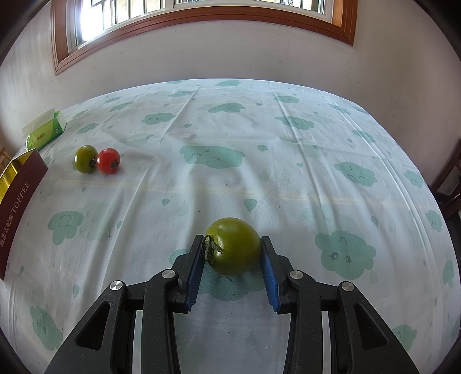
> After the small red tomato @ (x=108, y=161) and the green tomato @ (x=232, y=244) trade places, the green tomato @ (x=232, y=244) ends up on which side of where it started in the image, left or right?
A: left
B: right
A
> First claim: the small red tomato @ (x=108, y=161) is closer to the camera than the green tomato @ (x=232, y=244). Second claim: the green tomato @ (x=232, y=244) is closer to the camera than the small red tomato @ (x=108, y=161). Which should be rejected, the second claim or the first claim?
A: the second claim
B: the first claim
B
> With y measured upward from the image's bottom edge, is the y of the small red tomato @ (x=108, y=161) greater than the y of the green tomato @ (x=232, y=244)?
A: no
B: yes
B
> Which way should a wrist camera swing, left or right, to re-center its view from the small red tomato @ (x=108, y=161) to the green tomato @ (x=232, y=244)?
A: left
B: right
B
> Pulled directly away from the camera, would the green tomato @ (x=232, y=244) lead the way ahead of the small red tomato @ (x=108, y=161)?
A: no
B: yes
A
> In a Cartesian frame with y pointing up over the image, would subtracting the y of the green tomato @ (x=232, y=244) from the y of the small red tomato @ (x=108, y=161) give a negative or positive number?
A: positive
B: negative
A
